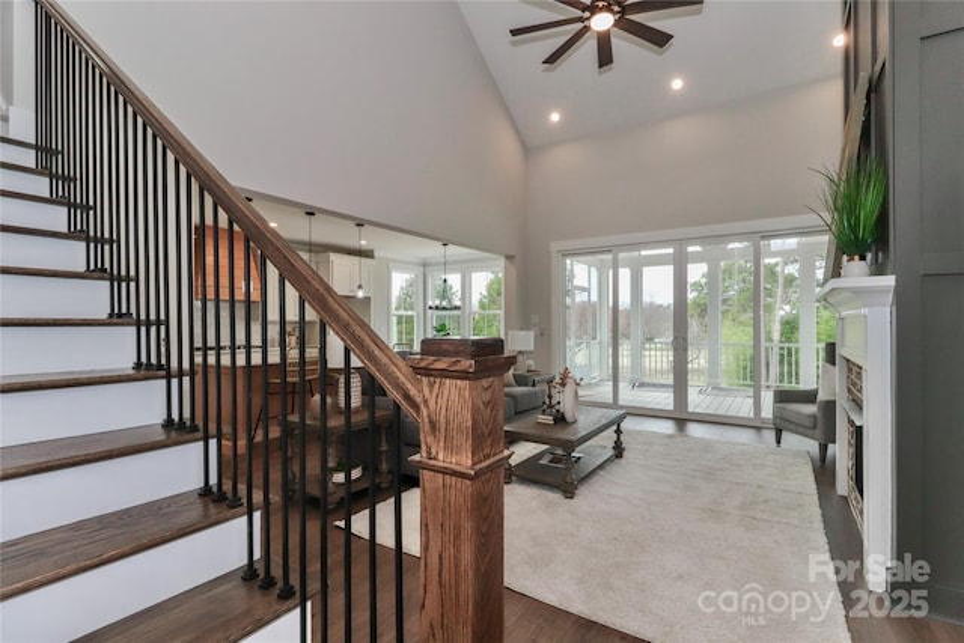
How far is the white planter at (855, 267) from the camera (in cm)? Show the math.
Endpoints: (841, 268), (870, 268)
Real size ~ 14.6 cm
Size in the image = 870 - 841 = 29 px
Focal length ~ 440 px
Depth = focal length * real size / size in the image = 440 * 14.6 / 29 = 221.5 cm
